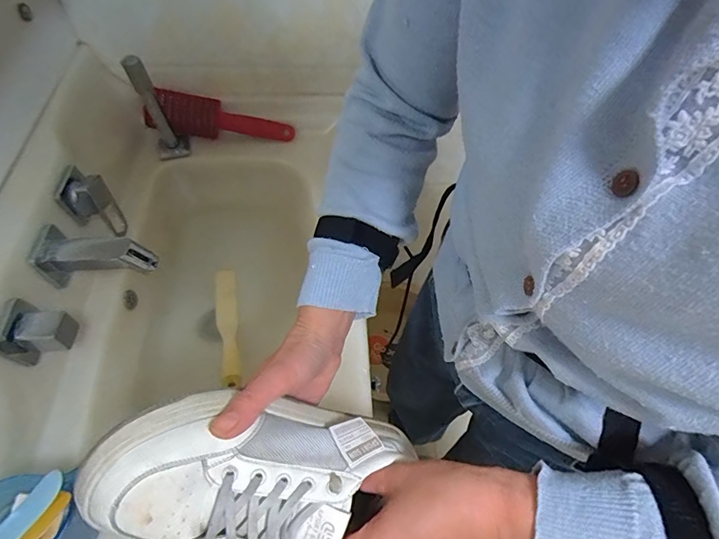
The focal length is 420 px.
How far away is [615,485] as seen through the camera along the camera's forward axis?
9.52 inches

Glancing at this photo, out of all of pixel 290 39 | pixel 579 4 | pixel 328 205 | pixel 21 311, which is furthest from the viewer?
pixel 290 39

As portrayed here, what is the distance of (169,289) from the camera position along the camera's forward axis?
66.6cm

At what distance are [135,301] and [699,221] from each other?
0.66 meters

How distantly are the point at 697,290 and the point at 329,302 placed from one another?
0.793 feet

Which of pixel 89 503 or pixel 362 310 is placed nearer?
pixel 89 503

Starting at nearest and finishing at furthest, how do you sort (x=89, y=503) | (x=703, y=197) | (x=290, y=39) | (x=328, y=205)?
1. (x=703, y=197)
2. (x=89, y=503)
3. (x=328, y=205)
4. (x=290, y=39)

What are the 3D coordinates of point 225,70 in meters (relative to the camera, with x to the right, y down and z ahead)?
(-0.227, -0.336, 0.707)

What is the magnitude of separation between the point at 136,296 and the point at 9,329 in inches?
7.44

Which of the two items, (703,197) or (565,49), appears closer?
(703,197)

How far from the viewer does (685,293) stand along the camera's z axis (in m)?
0.17

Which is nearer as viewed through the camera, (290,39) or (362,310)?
(362,310)

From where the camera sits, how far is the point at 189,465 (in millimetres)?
253

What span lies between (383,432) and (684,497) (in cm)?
19.9

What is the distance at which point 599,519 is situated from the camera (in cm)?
23.1

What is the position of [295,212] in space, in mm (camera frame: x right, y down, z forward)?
(-117, -104, 762)

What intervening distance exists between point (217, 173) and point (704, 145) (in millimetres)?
684

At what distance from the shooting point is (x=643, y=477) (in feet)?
0.81

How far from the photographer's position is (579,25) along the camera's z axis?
0.595 ft

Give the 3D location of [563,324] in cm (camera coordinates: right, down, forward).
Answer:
(11.1, 3.0, 22.8)

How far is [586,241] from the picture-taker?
0.628 feet

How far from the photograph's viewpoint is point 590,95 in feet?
0.58

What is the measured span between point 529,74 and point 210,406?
270 millimetres
